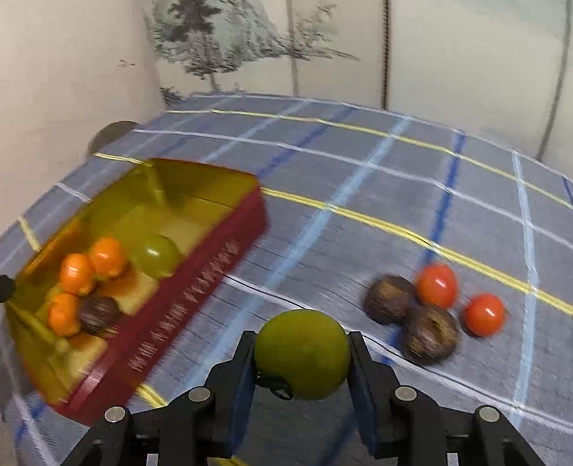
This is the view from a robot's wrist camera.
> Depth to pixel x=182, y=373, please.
16.6 cm.
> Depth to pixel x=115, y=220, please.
29.4 cm.
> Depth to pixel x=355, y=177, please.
31.8 cm.
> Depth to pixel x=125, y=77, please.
138.0 cm.
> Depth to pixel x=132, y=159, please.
44.7 cm.
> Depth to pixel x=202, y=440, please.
5.7 cm.
